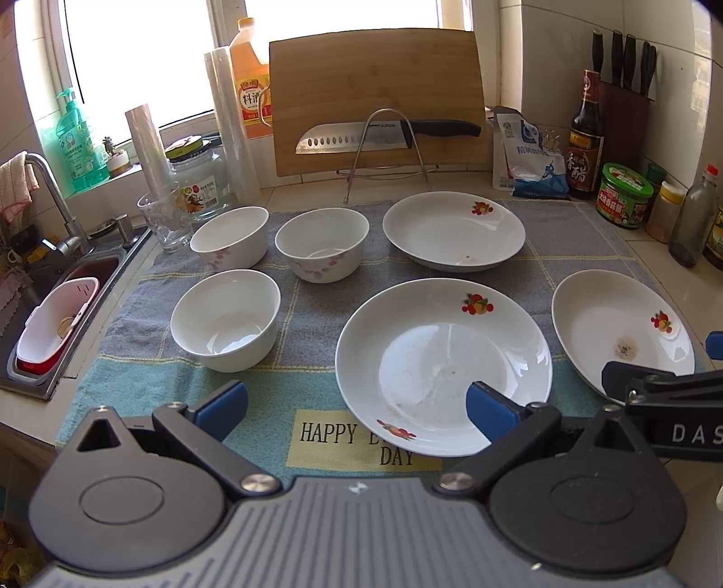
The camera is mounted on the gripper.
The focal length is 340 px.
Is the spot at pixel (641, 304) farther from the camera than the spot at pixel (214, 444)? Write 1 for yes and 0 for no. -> 1
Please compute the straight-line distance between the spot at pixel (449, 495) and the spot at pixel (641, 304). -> Looks like 39.4 cm.
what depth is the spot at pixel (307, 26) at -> Maybe 52.8 cm.
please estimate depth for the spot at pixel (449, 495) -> 5.8 cm.
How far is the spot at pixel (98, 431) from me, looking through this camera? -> Its depth is about 7.0 cm.
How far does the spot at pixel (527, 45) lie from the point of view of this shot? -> I'd say 42.9 cm.
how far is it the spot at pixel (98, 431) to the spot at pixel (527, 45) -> They're about 73.8 cm apart.
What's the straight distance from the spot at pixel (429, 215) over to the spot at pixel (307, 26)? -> Estimated: 50.6 cm.
